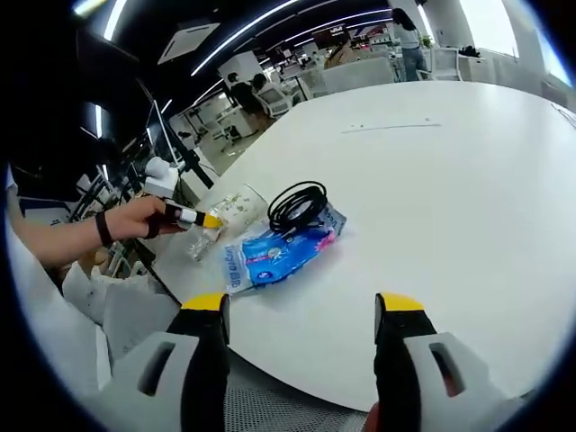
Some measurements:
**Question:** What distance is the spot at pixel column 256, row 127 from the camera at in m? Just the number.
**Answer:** 3.83

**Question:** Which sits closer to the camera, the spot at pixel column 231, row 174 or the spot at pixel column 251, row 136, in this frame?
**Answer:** spot at pixel column 231, row 174

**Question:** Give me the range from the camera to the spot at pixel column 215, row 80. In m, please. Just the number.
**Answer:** 4.00

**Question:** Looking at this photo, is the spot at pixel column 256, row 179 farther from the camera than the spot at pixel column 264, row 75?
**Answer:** No.

